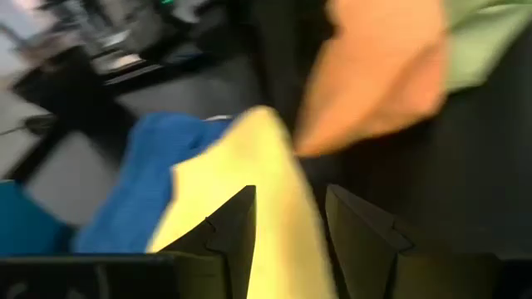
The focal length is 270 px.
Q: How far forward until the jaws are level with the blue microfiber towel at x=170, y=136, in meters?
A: Something like 0.189 meters.
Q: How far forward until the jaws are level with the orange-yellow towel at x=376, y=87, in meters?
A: Something like 0.061 meters.
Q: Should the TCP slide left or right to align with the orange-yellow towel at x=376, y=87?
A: right
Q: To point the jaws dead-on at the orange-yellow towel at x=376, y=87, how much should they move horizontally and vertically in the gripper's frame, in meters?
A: Shift 0.052 meters right and 0.038 meters up.
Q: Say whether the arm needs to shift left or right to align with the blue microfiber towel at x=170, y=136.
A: From what I can see, left.
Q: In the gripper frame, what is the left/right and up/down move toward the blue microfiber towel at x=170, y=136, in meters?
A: It's 0.119 meters left and 0.030 meters down.
